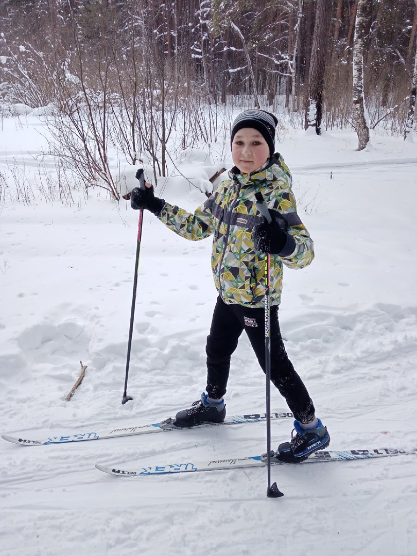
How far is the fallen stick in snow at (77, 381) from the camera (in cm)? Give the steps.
Opposite edges: (82, 362), (66, 401)
Physical size: about 28.0 cm
Apparent size = sqrt((82 - 66)^2 + (401 - 362)^2) = 42 px
Focal length: about 370 px
Distance = focal length * physical size / apparent size = 370 * 28.0 / 42 = 246.7 cm
